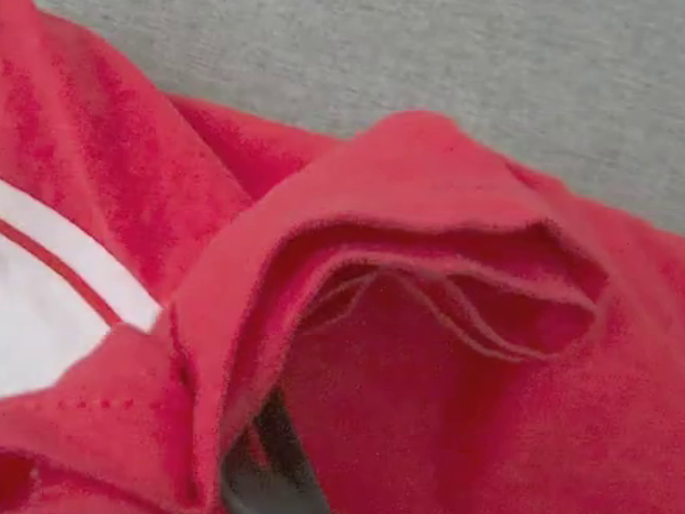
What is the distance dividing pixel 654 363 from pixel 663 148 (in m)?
0.051

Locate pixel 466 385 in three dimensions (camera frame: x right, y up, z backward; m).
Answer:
(0.028, -0.030, -0.185)

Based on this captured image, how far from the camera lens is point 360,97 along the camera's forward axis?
0.213m

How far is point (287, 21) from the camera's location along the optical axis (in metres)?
0.227

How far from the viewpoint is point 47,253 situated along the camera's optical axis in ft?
0.664

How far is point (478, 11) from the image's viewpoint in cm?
21.8

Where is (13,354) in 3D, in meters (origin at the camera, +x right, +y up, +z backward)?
(-0.088, -0.026, -0.194)

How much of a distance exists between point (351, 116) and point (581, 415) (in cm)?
9.4

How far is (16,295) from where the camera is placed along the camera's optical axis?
20.2 cm

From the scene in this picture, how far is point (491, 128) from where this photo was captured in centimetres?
20.3

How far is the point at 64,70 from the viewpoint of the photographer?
21.3cm

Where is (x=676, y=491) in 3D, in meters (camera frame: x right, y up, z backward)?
(0.070, -0.050, -0.172)

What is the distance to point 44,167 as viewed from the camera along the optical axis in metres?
0.209

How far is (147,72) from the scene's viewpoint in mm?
228

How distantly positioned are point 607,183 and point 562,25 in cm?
4.6
